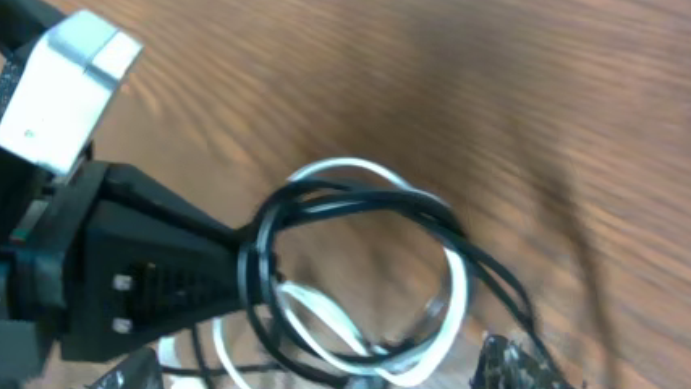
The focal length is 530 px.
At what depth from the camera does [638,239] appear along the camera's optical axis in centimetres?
25.5

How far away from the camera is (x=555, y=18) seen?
31.2 cm

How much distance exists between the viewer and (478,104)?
1.038 feet

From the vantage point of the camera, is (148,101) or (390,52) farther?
(148,101)

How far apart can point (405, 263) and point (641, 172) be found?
0.414ft

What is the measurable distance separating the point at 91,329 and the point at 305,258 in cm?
16.3

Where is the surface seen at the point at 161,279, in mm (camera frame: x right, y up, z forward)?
(-71, -33, 197)

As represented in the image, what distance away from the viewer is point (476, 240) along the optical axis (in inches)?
11.39

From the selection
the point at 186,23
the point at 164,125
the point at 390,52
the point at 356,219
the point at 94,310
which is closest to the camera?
the point at 94,310

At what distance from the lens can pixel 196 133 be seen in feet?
1.394

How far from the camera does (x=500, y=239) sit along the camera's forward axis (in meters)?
0.284

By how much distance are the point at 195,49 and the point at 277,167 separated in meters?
0.166

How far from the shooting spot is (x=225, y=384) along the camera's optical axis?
1.094ft

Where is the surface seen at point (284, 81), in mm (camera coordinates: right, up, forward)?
(-47, 85, 397)

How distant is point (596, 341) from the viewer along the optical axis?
24.9 cm

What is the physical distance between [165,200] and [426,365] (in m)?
0.151

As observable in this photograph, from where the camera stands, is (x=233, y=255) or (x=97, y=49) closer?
(x=97, y=49)

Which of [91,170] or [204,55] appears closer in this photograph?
[91,170]

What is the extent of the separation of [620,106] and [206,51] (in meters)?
0.325

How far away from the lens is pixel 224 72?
1.421 ft

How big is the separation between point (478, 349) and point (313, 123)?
18.6 centimetres

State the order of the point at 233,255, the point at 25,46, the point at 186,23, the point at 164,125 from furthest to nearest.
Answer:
1. the point at 186,23
2. the point at 164,125
3. the point at 233,255
4. the point at 25,46

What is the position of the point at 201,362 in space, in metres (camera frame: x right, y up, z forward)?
(-0.098, -0.114, 0.348)
